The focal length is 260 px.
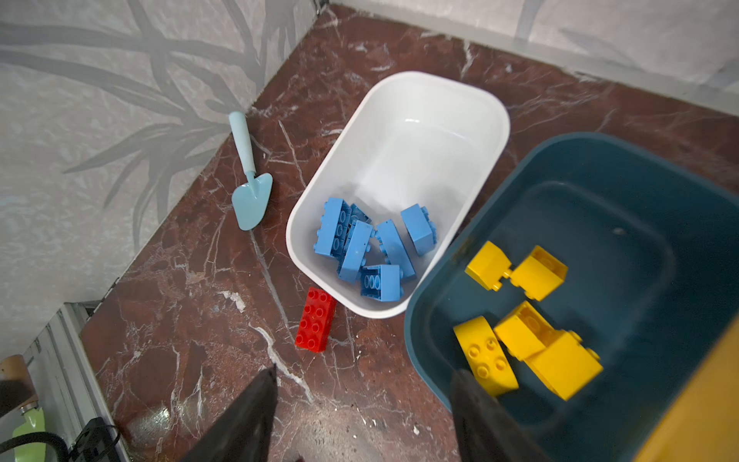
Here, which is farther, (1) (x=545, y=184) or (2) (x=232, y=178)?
(2) (x=232, y=178)

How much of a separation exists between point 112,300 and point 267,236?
0.303 m

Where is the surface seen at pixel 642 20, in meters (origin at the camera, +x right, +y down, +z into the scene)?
(0.297, -0.209, 0.274)

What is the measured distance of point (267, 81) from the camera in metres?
0.542

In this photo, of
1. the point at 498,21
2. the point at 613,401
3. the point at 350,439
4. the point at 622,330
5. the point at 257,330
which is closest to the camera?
the point at 613,401

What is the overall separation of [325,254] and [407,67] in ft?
0.955

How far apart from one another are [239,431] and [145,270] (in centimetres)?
48.9

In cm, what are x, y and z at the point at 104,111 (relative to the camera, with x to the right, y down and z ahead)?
(-37.9, -16.9, 38.6)

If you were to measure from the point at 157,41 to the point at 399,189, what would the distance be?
420 mm

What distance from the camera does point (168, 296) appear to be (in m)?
0.401

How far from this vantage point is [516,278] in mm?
250

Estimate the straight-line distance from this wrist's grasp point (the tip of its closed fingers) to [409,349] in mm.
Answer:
135

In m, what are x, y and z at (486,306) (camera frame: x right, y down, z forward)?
(0.129, 0.070, 0.265)

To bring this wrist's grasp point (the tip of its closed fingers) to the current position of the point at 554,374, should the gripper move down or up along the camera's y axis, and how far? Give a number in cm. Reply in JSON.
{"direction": "down", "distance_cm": 5.6}

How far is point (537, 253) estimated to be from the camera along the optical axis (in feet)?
0.826

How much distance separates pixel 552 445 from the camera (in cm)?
20.9

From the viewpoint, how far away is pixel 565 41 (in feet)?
1.087

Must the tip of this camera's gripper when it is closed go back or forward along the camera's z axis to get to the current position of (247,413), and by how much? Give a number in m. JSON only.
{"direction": "back", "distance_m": 0.023}

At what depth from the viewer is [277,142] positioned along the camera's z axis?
1.384ft

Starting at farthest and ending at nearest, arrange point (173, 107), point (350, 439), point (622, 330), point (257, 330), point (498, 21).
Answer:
1. point (173, 107)
2. point (498, 21)
3. point (257, 330)
4. point (350, 439)
5. point (622, 330)

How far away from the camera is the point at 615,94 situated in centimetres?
28.8

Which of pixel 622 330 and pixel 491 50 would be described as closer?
pixel 622 330

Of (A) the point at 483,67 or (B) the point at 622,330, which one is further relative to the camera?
(A) the point at 483,67

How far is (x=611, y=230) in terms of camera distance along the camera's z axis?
0.249 m

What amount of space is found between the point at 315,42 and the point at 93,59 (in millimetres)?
318

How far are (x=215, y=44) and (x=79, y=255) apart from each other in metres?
0.415

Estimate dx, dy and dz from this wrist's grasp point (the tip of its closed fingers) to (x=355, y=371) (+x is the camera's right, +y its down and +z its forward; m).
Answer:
(-0.003, 0.094, 0.195)
